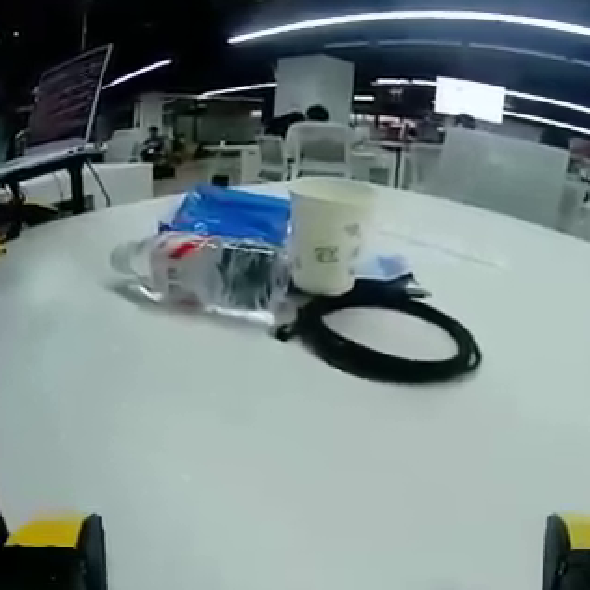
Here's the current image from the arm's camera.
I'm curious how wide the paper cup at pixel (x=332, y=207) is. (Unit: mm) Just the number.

56

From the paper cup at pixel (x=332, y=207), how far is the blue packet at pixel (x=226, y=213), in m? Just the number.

0.154

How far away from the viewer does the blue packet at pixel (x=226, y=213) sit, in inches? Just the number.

15.0

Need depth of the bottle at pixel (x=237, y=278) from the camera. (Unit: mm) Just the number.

302

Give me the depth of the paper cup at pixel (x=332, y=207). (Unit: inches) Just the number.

10.7

